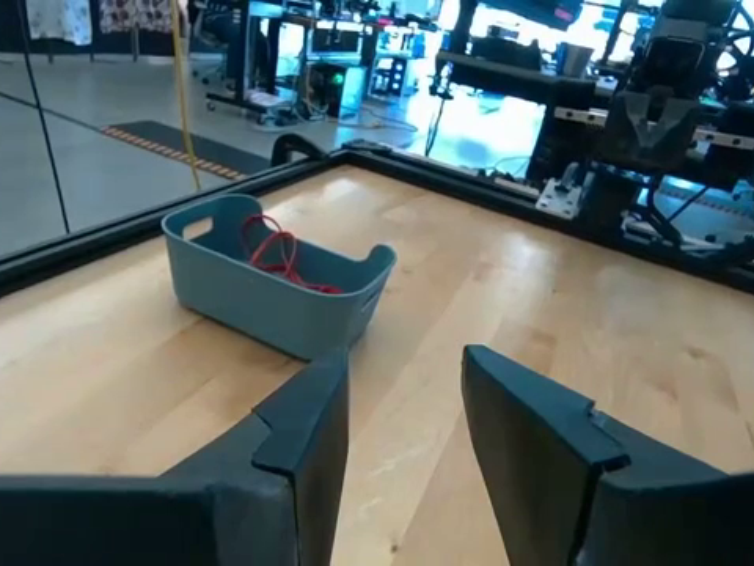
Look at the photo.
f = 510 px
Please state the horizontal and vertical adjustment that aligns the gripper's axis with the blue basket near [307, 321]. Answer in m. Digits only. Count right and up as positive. [-0.042, -0.072]
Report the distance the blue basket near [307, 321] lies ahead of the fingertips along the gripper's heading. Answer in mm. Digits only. 193
